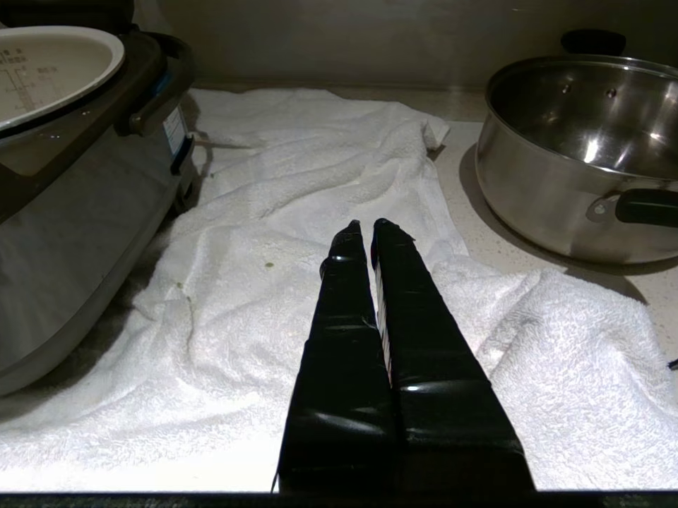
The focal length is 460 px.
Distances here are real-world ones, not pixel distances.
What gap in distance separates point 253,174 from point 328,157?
8.2cm

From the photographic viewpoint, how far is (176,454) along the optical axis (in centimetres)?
28.1

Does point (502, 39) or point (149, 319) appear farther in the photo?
point (502, 39)

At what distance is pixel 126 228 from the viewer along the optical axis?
33.9 centimetres

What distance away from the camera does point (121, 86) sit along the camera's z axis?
1.049ft

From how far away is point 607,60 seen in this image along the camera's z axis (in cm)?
47.0

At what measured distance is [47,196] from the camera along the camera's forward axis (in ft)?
0.823

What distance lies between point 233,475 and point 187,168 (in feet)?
0.914

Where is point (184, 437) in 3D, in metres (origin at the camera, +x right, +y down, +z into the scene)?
(-0.098, 0.117, 0.288)

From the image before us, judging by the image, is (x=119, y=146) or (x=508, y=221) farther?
(x=508, y=221)

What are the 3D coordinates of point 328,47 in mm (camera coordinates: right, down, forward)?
(-14, -278, 616)

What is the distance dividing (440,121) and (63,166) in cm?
40.7

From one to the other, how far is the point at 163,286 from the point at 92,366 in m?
0.081

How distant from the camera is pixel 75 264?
0.286m

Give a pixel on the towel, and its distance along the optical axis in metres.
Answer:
(323, 183), 0.472 metres

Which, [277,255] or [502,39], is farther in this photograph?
[502,39]

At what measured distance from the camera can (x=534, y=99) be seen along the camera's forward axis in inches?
18.79

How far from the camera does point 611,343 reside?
0.299 meters
